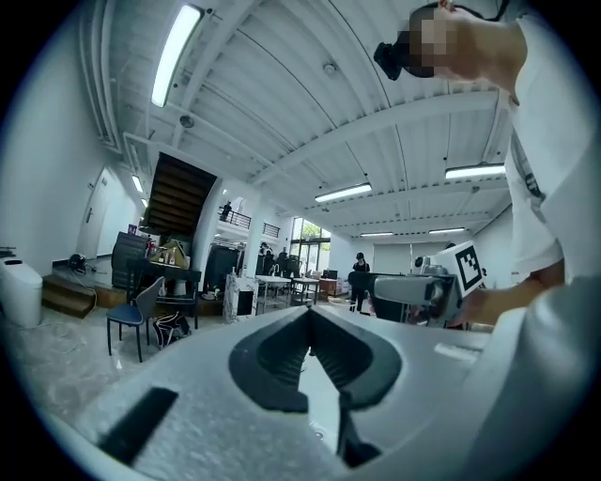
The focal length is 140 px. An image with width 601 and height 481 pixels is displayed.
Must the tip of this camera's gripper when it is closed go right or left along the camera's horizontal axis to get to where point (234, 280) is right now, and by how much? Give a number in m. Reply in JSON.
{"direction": "left", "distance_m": 1.131}

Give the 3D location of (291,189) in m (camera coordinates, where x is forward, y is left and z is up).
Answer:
(3.363, 0.257, 1.186)

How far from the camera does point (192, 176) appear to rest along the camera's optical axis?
8.288ft

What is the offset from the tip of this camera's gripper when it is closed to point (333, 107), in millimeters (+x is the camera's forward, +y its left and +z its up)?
(1197, -368, 1596)

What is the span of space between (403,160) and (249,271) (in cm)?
348.2

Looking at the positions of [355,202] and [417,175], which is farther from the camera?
[355,202]

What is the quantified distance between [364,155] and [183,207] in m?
4.103

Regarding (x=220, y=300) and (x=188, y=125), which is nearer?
(x=188, y=125)

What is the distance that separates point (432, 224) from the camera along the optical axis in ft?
11.463

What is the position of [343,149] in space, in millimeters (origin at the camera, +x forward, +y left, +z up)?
(1962, -642, 1373)

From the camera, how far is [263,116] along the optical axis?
1.496m

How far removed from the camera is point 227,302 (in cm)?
217.7

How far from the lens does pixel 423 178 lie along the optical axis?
209.4 cm

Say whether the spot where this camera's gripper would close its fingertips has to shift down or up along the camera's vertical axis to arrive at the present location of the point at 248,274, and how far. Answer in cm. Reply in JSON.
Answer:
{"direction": "down", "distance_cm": 71.0}

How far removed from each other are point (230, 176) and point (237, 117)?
1.248 metres

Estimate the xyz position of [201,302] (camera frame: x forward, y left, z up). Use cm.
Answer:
(203.9, 175.1, -112.5)

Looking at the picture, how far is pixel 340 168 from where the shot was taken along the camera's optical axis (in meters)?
2.421

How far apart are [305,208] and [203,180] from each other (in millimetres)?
2823

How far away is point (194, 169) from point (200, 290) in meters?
2.488

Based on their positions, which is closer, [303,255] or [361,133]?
[361,133]

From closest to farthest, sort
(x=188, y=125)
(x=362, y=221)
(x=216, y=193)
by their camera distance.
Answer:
(x=188, y=125), (x=216, y=193), (x=362, y=221)

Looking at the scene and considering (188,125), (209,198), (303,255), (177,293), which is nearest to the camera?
(188,125)

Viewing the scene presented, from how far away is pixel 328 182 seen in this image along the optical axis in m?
2.913

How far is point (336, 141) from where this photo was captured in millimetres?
1621

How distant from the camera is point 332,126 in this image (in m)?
1.572

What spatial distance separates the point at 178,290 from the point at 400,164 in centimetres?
441.7

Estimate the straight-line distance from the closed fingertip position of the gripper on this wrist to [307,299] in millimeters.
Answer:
4409
